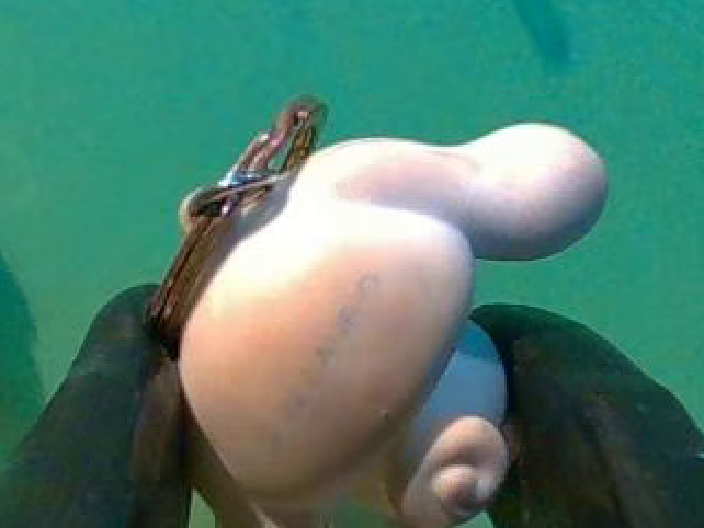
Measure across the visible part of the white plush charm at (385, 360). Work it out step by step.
True size ≈ 3.1 cm
Opposite edges: (201, 293), (506, 404)
Apparent size = √((506 - 201)² + (404 - 293)²) = 325 px
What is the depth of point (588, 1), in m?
0.146
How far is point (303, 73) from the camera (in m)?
0.147
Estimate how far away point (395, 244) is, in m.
0.075
